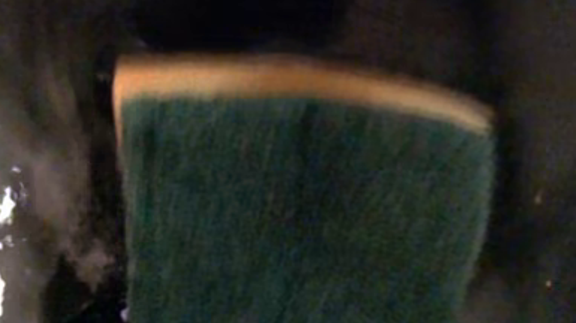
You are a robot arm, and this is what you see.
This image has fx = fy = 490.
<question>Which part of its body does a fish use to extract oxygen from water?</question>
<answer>A fish uses its gills to extract oxygen from water.</answer>
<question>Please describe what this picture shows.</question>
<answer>The picture is a slightly blurry close-up of what appears to be a sponge with a dark green scouring face and an orange-tan edge, set against a dark, partly shiny background.</answer>
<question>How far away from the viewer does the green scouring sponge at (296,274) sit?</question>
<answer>69 mm</answer>
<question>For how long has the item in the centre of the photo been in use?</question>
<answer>The photo does not show how long the item has been in use, so this cannot be determined.</answer>
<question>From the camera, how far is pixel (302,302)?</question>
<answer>69 mm</answer>
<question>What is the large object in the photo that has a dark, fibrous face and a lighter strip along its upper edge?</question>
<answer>A scouring sponge</answer>
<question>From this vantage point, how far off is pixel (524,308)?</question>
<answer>103 mm</answer>
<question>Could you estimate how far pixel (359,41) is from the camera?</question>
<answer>85 mm</answer>
